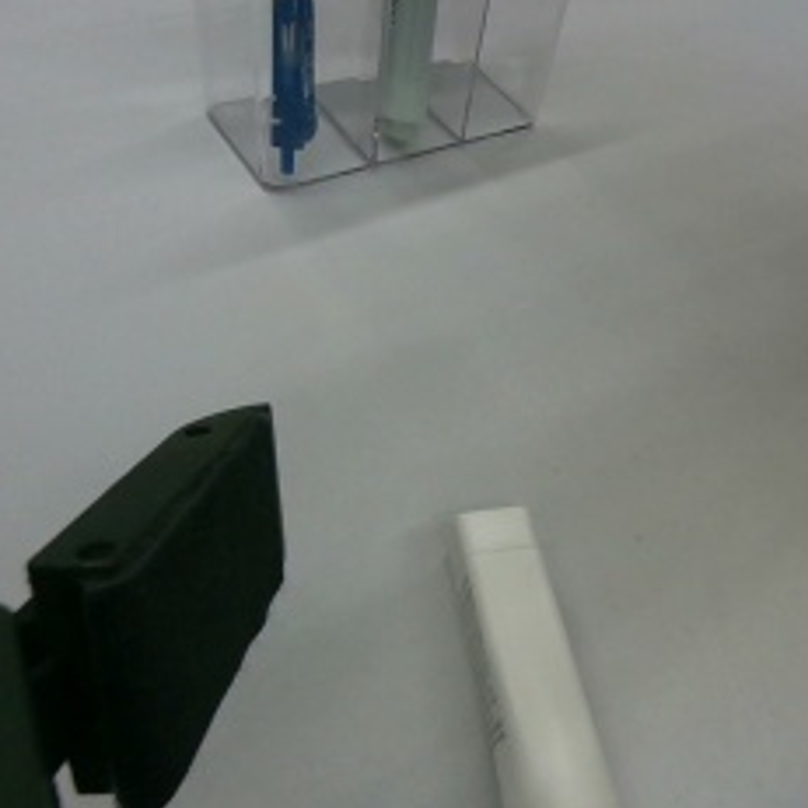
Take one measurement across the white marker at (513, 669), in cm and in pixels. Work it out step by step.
True size: about 2.1 cm
Edges: (481, 679), (571, 652)
Apparent size = sqrt((571 - 481)^2 + (679 - 652)^2) = 94 px
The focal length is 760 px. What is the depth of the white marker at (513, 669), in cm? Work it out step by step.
Distance = focal length * true size / apparent size = 760 * 2.1 / 94 = 17.0 cm
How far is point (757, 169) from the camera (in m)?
0.351
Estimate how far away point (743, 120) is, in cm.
37.6
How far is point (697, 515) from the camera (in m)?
0.224
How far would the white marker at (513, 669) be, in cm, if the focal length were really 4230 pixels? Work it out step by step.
Distance = focal length * true size / apparent size = 4230 * 2.1 / 94 = 94.5 cm
